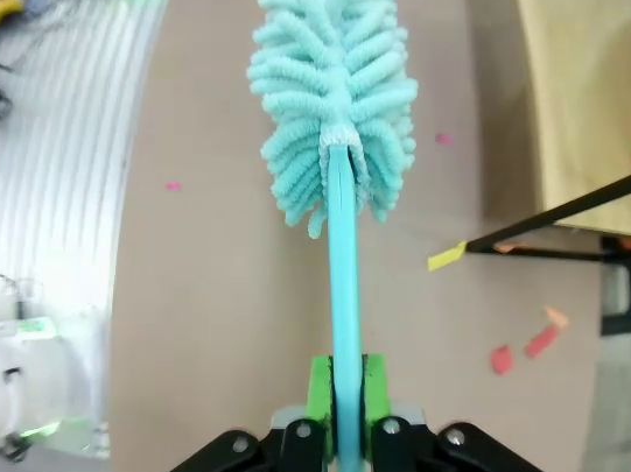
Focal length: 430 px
Prompt: Is pixel (120, 283) nearer to the point the photo was taken from than the duster located at (332, 84)?
A. No
B. Yes
Response: A.

Prompt: I want to know how far pixel (617, 425) is from the duster located at (332, 84).
A. 20.4 in
B. 9.9 in
C. 42.4 in
Response: C.

Prompt: Given 40 in, is pixel (370, 251) nearer the camera than that?
A. No
B. Yes
Response: B.

Prompt: Is pixel (617, 425) more in the foreground than pixel (228, 363)?
A. No
B. Yes
Response: A.

Prompt: From this vantage point, how far off is pixel (509, 425)?
A. 7.6 in
B. 11.0 in
C. 15.9 in
D. 23.0 in
Response: C.

Prompt: Please give distance of pixel (370, 251) from pixel (120, 283).
A. 33.5 in
B. 19.5 in
C. 6.6 in
D. 11.4 in
Response: D.

